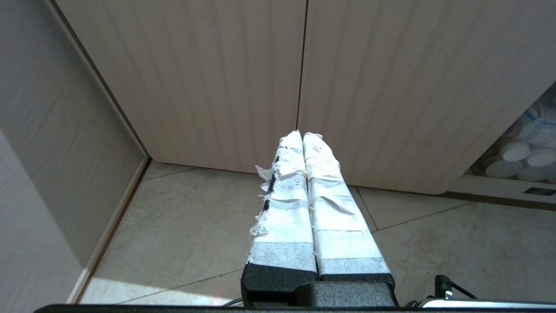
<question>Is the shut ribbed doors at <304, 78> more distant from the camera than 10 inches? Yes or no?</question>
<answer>yes</answer>
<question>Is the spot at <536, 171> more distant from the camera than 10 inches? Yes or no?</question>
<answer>yes</answer>
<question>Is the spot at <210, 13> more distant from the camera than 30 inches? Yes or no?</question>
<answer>no</answer>
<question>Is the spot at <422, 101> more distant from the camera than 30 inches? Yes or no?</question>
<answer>no</answer>
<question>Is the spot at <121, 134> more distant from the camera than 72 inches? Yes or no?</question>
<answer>no</answer>
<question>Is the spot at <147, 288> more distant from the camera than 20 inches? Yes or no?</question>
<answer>yes</answer>
